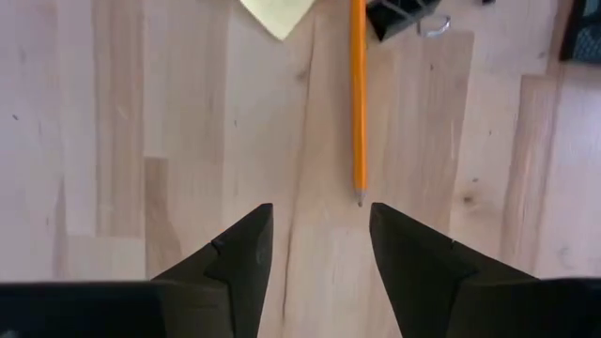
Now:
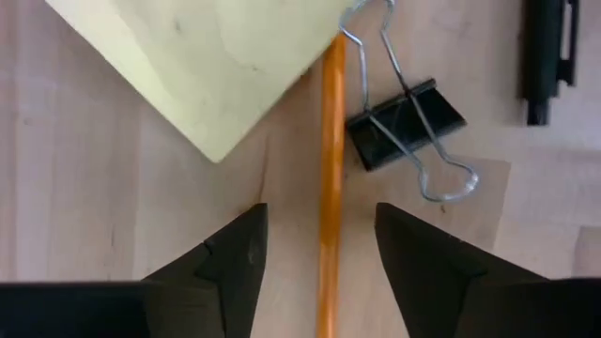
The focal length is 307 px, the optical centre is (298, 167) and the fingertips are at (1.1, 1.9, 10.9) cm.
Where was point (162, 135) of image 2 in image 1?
[244, 24]
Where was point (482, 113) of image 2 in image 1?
out of view
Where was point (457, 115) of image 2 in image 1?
out of view
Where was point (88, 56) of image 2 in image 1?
out of view
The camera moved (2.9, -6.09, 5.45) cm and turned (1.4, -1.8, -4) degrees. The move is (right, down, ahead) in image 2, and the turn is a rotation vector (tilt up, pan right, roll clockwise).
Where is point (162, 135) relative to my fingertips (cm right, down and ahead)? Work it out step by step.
Match in image 1: (244, 24)
Lens distortion: small
With the camera's turn undone = (244, 24) rotated by (-1.4, 1.8, 4) degrees = (264, 31)
Parallax in y = 31 − 135 = -104 px
Pixels from centre = 31 − 167 = -136 px
Depth = (focal length × move down − pixels from centre × move ahead) / parallax = (307 × (-6.09) − (-136) × 5.45) / (-104) = (-1869.63 − (-741.2)) / (-104) = -1128.43 / (-104) = 10.9 cm
Right of the camera = (x − centre x) × depth / focal length = (162 − 298) × 10.9 / 307 = -4.8 cm
Down from the camera = (y − centre y) × depth / focal length = (135 − 167) × 10.9 / 307 = -1.1 cm
Offset = (right, down, depth) − fingertips = (-4.8, -1.1, 10.9) − (1.1, 1.9, 10.9) = (-5.9, -3.0, 0.0) cm
Between the fingers? no
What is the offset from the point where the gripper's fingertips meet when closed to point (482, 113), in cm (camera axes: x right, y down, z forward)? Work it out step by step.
Match in image 1: out of view, so can't triangulate
Depth by eye ≈ 10.6 cm
Right of the camera = (x − centre x) × depth / focal length = (482 − 298) × 10.6 / 307 = 6.4 cm
Down from the camera = (y − centre y) × depth / focal length = (113 − 167) × 10.6 / 307 = -1.9 cm
Offset = (right, down, depth) − fingertips = (6.4, -1.9, 10.6) − (1.1, 1.9, 10.9) = (5.3, -3.8, -0.3) cm
Between the fingers? no
